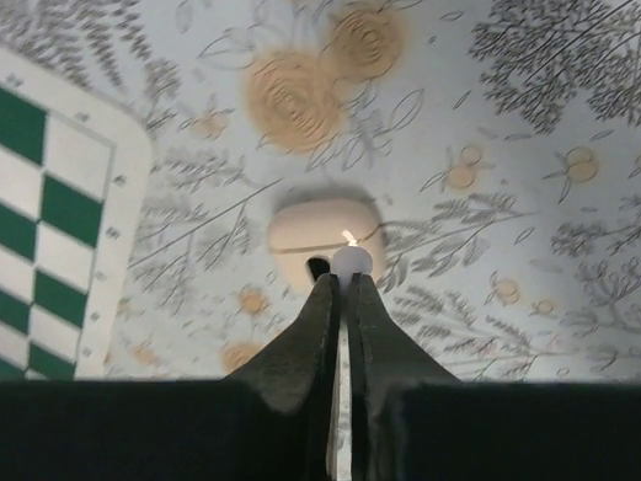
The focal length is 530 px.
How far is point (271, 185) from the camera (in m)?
0.252
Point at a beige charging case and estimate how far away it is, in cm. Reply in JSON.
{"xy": [322, 225], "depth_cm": 23.0}
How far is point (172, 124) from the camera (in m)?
0.249
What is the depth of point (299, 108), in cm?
22.9
